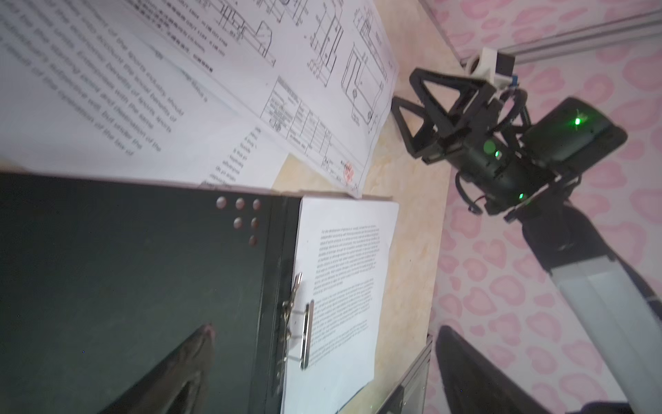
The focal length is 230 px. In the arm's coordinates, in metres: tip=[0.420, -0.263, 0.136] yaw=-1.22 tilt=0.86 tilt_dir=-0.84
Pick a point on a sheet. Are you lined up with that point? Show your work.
Sheet: at (297, 61)
Spot straight below the gripper: (203, 258)
Gap right in the image: about 0.094 m
Gap up in the image: about 0.152 m
Image right, in the arm's axes = (cos(yaw), sin(yaw)) = (cos(-1.22), sin(-1.22)) = (0.344, -0.939)
Image up, in the arm's axes = (-sin(yaw), cos(yaw)) = (0.939, 0.344)
Move = gap right * image right + gap up * image up = 0.094 * (0.344, -0.939) + 0.152 * (0.939, 0.344) = (0.175, -0.036) m
Target = tip + move = (0.420, -0.263) + (0.175, -0.036) = (0.595, -0.299) m
Length of the move = sqrt(0.175^2 + (-0.036)^2) = 0.179 m
Lined up (within 0.02 m)? 0.179 >= 0.02, so no
